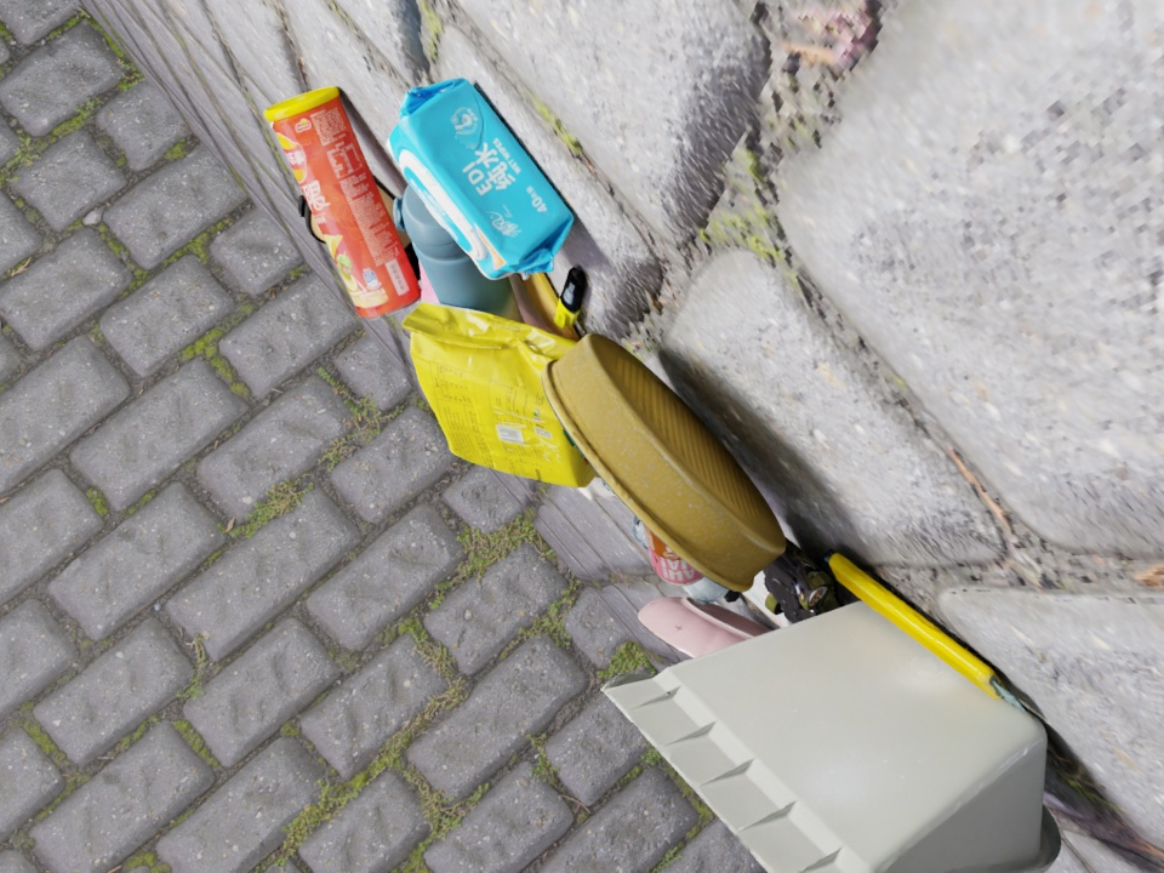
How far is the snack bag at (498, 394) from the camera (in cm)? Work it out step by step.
Edge pixels: (409, 344), (575, 344)
Real size parallel to the image plane ≈ 14.4 cm
Size in pixels = 575 - 409 = 166 px
Focal length ≈ 1110 px
Distance from the camera = focal length · real size / size in pixels = 1110 · 14.4 / 166 = 96.3 cm
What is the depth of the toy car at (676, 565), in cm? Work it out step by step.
Edge pixels: (634, 520), (735, 597)
Real size parallel to the image plane ≈ 12.5 cm
Size in pixels = √((735 - 634)² + (597 - 520)²) = 127 px
Distance from the camera = focal length · real size / size in pixels = 1110 · 12.5 / 127 = 109.3 cm
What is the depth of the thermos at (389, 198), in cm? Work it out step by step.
Edge pixels: (298, 197), (420, 279)
Real size parallel to the image plane ≈ 15.6 cm
Size in pixels = √((420 - 298)² + (279 - 197)²) = 147 px
Distance from the camera = focal length · real size / size in pixels = 1110 · 15.6 / 147 = 117.8 cm
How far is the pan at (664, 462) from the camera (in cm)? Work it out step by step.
Edge pixels: (563, 354), (762, 570)
Real size parallel to the image plane ≈ 21.2 cm
Size in pixels = √((762 - 563)² + (570 - 354)²) = 294 px
Distance from the camera = focal length · real size / size in pixels = 1110 · 21.2 / 294 = 80.0 cm
